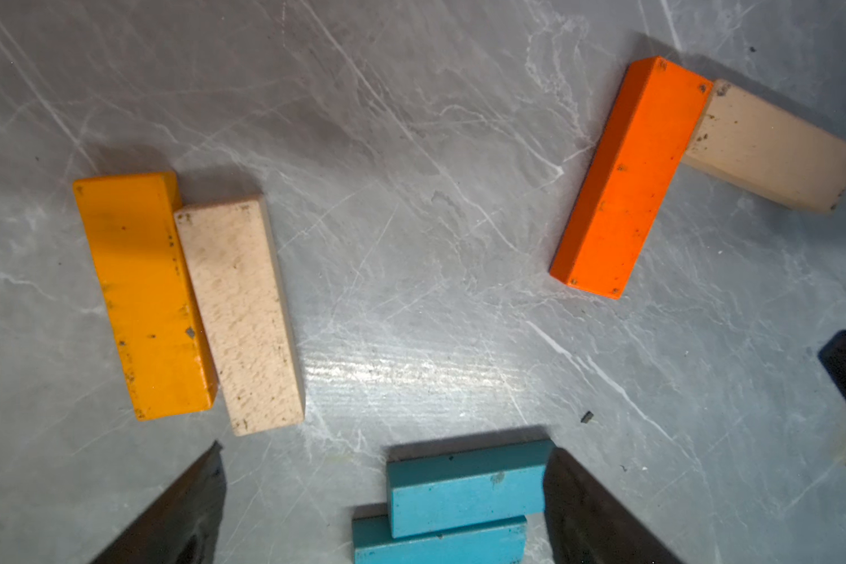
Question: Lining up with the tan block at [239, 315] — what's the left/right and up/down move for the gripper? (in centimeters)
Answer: 5.6 left, then 0.4 up

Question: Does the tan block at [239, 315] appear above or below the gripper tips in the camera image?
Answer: above

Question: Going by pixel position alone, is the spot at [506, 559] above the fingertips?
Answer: no

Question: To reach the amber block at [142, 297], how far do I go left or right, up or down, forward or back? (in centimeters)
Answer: 8.8 left, then 1.4 up, then 5.3 forward

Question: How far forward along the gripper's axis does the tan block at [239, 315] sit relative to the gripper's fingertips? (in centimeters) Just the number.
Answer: 5.6

